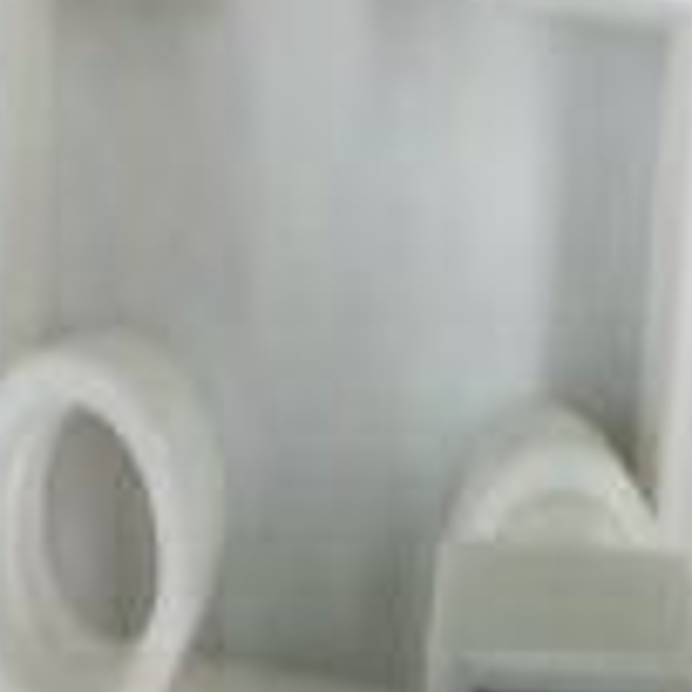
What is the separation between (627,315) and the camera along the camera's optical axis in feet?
0.55

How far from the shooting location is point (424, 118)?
169 millimetres

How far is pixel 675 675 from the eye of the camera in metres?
0.11

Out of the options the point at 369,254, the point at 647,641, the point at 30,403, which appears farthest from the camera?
the point at 369,254

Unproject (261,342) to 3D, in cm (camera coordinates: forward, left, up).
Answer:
(17.3, 1.3, 0.0)

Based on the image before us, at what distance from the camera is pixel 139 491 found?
0.18 meters

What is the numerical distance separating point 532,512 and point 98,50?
80mm

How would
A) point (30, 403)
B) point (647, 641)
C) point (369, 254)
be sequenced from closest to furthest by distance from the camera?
point (647, 641) → point (30, 403) → point (369, 254)

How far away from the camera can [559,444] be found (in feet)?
0.48

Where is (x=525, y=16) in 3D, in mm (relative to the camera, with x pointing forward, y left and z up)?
(167, -28, 29)

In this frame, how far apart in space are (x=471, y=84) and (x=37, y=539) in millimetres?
78

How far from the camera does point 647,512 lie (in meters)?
0.14

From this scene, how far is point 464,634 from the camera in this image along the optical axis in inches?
4.54

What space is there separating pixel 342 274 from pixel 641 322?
4.8cm

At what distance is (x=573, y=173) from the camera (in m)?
0.17

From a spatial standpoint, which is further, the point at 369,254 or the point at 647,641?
the point at 369,254

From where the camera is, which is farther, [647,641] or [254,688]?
[254,688]

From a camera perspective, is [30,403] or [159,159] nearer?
[30,403]

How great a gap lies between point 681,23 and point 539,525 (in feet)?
0.15

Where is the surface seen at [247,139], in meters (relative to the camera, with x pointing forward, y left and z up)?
(0.172, 0.015, 0.018)

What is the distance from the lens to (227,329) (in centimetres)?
17.3

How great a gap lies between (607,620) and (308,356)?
2.70 inches

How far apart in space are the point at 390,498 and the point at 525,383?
2.4cm
